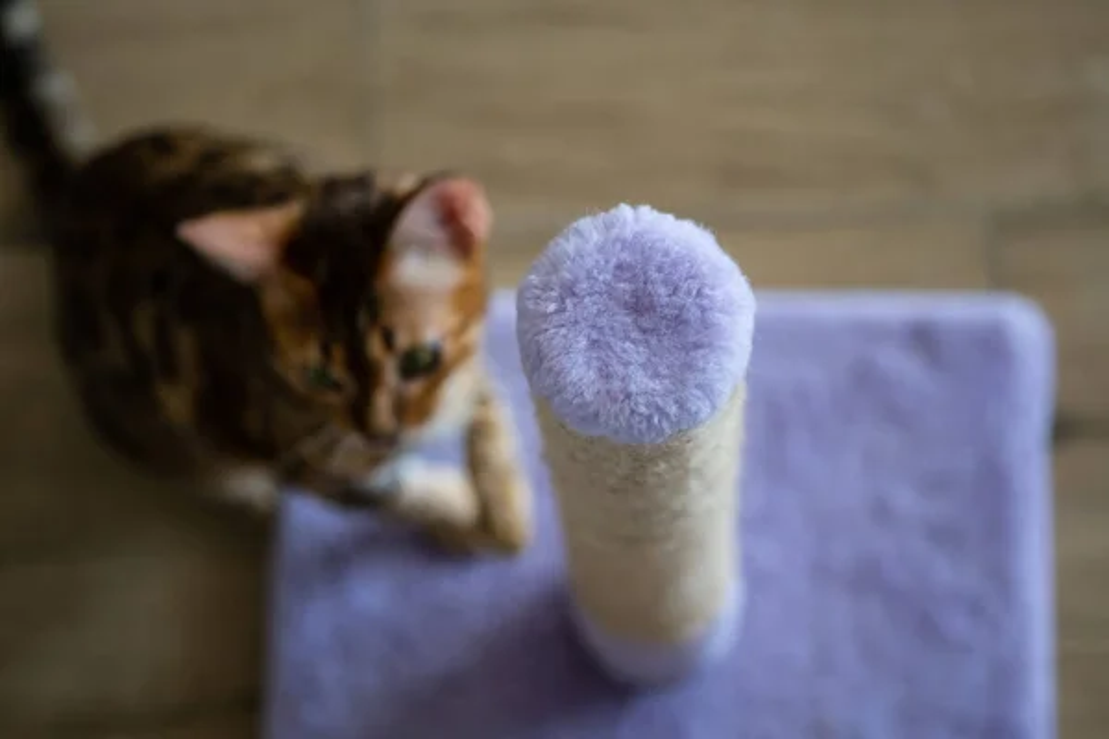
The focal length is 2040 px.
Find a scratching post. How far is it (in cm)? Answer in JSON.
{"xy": [644, 431], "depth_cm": 88.8}
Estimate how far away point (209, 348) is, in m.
1.15
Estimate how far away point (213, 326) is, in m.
1.14
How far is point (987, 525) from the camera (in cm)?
129.3
